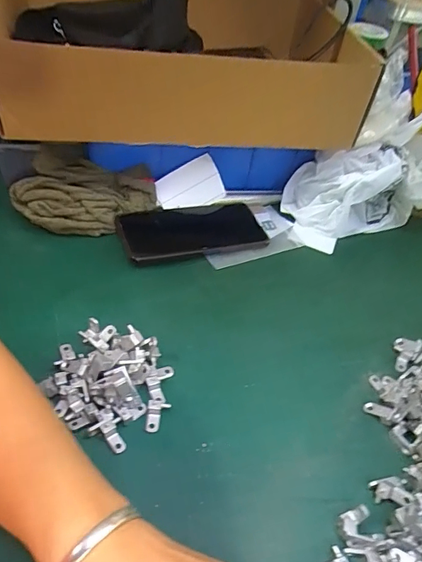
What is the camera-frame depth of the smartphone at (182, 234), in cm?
47.7
